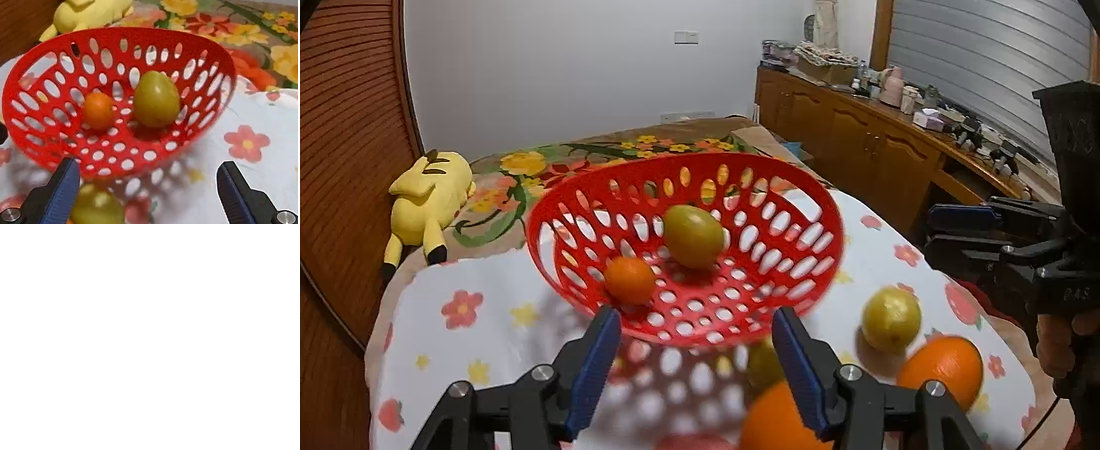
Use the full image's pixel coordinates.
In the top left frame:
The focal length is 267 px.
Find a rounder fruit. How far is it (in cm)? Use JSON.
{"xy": [156, 99], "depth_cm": 30.2}
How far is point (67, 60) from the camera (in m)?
0.40
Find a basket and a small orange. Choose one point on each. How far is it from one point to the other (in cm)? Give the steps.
Basket: at (52, 71), depth ~ 32.9 cm
Small orange: at (98, 110), depth ~ 31.7 cm
Gap across the image ~ 8.1 cm
Depth gap = 32.9 - 31.7 = 1.2 cm
Straight-line distance = sqrt(gap across the image**2 + depth gap**2) = sqrt(8.1**2 + 1.2**2) = 8.2 cm
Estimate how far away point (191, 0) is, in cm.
130.4
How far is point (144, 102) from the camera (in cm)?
30.4
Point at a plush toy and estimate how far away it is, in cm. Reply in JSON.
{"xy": [93, 4], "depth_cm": 102.4}
